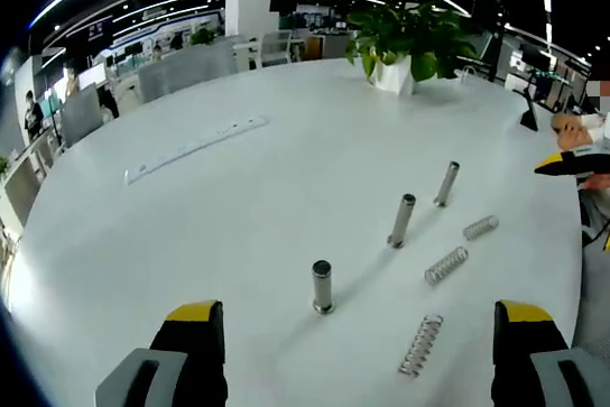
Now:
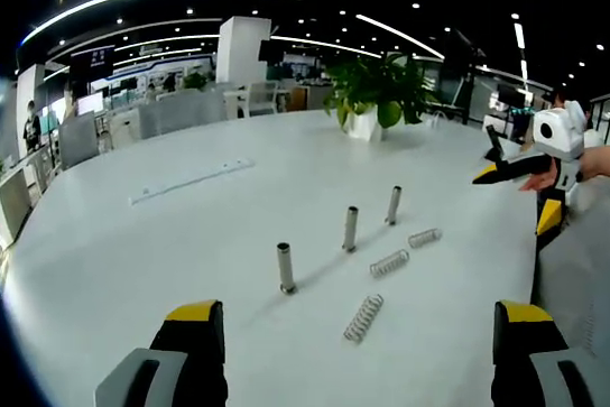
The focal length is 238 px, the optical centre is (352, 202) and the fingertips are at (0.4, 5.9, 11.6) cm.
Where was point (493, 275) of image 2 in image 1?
[551, 276]
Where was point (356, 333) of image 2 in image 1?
[413, 365]
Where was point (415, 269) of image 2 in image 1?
[474, 270]
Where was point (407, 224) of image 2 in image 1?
[457, 204]
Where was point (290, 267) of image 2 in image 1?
[329, 288]
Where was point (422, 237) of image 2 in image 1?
[478, 227]
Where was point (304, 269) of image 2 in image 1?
[342, 278]
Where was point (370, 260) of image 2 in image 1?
[423, 262]
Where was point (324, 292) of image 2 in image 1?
[371, 304]
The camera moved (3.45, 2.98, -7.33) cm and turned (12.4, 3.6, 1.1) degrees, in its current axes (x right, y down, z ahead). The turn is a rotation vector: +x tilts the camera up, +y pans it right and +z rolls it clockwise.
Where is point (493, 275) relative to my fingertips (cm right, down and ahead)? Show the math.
In image 1: (551, 276)
Lens distortion: too large to triangulate
Depth by eye ≈ 26.2 cm
Right of the camera ≈ 18.5 cm
Down from the camera ≈ 9.5 cm
Offset = (right, down, depth) - fingertips = (18.5, 9.5, 26.2) - (0.4, 5.9, 11.6) = (18.1, 3.6, 14.6) cm
Between the fingers? no
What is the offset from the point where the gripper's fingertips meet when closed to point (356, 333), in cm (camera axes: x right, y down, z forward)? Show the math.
In image 1: (413, 365)
Lens distortion: too large to triangulate
Depth by eye ≈ 19.0 cm
Right of the camera ≈ 0.3 cm
Down from the camera ≈ 11.7 cm
Offset = (right, down, depth) - fingertips = (0.3, 11.7, 19.0) - (0.4, 5.9, 11.6) = (-0.1, 5.8, 7.4) cm
Between the fingers? no
